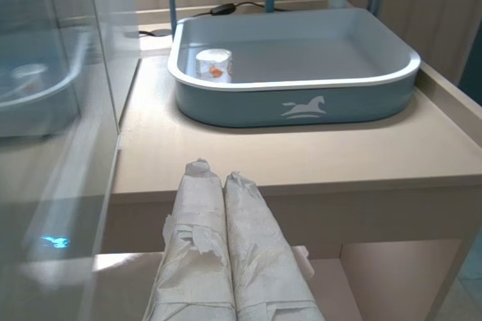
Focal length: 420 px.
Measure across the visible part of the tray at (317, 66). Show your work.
True size ≈ 32.5 cm
Opposite edges: (172, 74), (420, 61)
Size in the image = sqrt((420 - 172)^2 + (74 - 61)^2) = 248 px
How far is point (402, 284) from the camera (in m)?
0.705
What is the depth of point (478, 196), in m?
0.477
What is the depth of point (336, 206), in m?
0.474
